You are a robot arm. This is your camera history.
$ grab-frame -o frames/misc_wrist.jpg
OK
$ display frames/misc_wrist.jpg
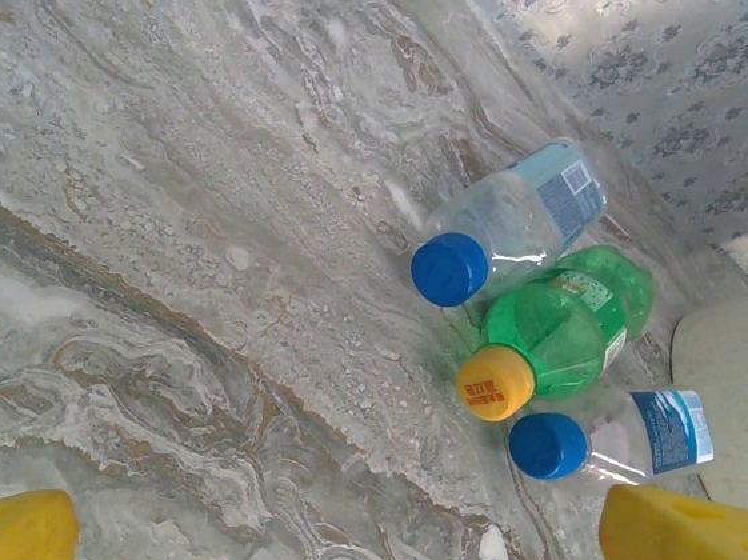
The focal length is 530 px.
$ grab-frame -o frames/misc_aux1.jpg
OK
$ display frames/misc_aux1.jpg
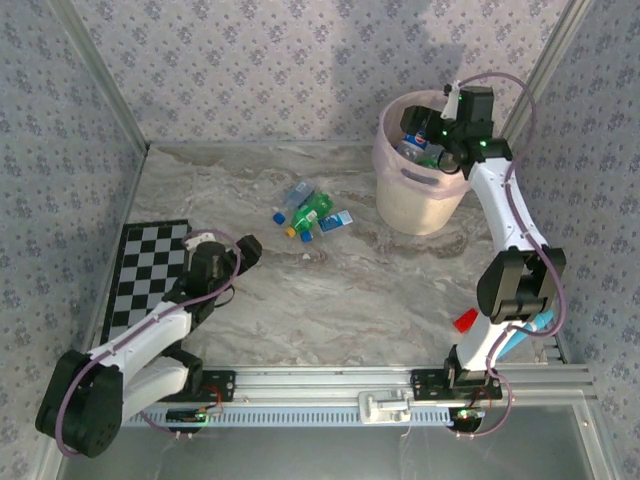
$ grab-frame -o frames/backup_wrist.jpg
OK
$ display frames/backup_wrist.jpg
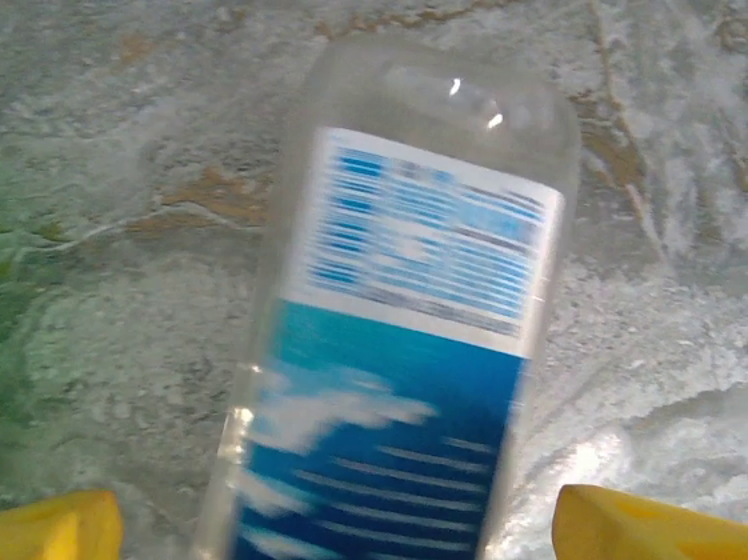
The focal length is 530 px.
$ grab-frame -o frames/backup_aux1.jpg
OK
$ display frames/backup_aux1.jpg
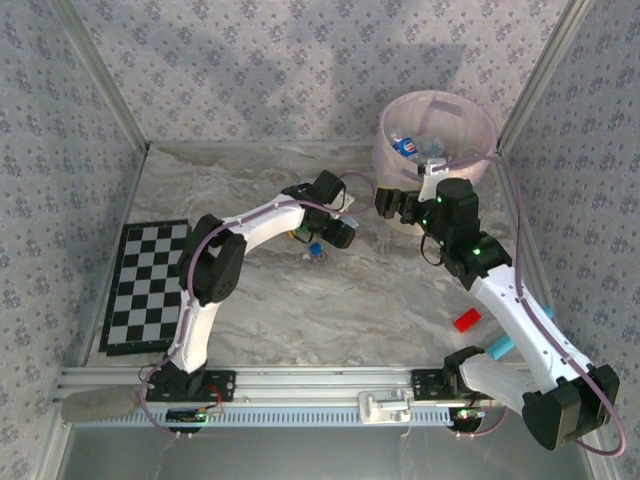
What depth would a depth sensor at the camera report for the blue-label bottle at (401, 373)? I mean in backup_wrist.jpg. The blue-label bottle at (401, 373) appears at a camera distance of 0.077 m.
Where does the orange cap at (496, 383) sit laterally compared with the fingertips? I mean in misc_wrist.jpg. Laterally, the orange cap at (496, 383) lies away from the gripper tips by 0.069 m to the right.
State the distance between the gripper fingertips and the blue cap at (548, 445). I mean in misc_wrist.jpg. From the fingertips, the distance to the blue cap at (548, 445) comes to 0.175 m.
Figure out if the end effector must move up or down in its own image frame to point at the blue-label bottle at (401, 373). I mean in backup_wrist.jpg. In image space, the end effector points at the blue-label bottle at (401, 373) after moving up.
